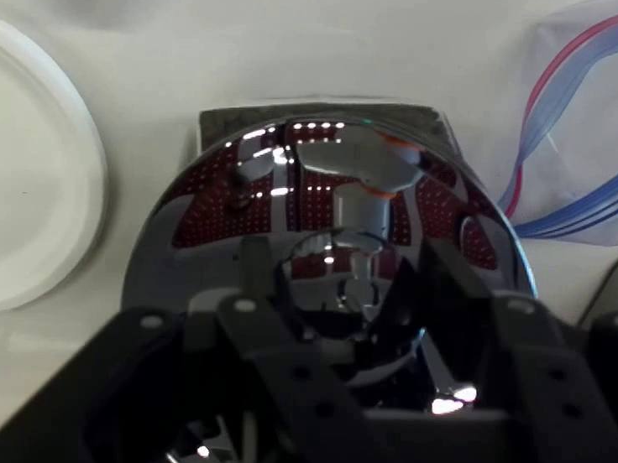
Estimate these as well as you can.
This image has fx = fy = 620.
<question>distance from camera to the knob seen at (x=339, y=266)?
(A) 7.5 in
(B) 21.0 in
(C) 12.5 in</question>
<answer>(A)</answer>
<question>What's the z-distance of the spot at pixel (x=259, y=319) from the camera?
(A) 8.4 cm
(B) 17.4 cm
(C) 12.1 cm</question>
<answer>(C)</answer>
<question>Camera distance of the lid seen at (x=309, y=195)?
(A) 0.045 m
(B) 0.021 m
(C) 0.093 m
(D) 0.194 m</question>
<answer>(D)</answer>
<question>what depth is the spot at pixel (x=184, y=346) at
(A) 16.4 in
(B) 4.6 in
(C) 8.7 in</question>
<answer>(B)</answer>
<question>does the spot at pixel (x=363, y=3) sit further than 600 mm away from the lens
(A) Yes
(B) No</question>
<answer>(B)</answer>
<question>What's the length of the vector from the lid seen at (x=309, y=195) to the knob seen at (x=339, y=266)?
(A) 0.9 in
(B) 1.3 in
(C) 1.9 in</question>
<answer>(A)</answer>
